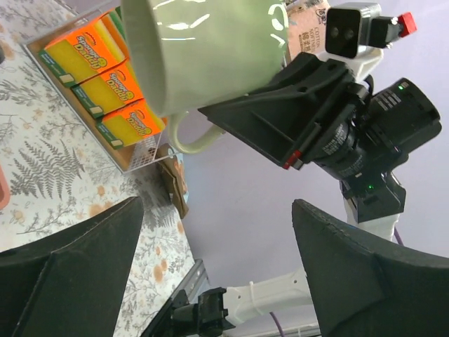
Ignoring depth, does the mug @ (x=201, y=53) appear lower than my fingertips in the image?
No
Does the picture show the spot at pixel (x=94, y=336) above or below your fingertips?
Below
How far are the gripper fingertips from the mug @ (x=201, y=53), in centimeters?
Around 8.3 centimeters
